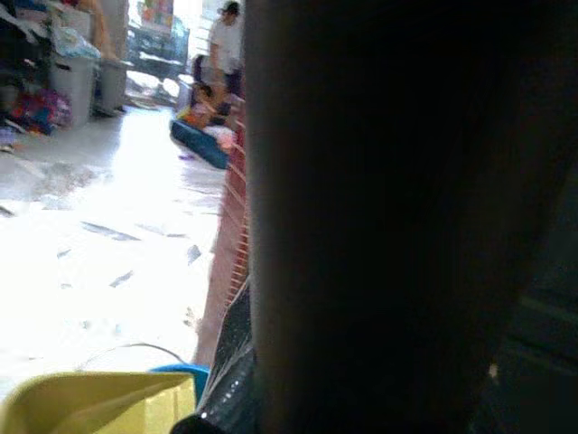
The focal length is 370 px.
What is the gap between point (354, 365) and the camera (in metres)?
0.06

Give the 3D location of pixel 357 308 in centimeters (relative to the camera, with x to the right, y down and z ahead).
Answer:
(1.1, 1.6, 6.1)

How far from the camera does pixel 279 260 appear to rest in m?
0.06

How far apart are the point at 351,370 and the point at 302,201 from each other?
3.2 centimetres

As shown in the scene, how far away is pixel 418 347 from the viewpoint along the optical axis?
63 millimetres

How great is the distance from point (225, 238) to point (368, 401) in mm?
762

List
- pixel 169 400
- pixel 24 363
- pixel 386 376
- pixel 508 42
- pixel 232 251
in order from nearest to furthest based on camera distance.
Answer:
pixel 508 42, pixel 386 376, pixel 169 400, pixel 232 251, pixel 24 363

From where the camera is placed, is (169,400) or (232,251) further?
(232,251)

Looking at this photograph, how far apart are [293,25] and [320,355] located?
53mm

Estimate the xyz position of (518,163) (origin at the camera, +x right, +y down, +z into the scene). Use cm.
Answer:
(3.1, -0.7, 5.1)

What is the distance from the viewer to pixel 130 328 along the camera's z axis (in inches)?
43.84

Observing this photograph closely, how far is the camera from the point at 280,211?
0.198 ft

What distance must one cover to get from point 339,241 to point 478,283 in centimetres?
2.4

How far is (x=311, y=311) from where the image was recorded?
6.4 centimetres

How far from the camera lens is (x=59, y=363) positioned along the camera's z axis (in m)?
0.95

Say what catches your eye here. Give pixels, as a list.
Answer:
- person (224, 41)
- dustpan (89, 402)

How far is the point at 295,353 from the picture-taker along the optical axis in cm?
6.8

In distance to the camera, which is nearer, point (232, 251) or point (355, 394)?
point (355, 394)
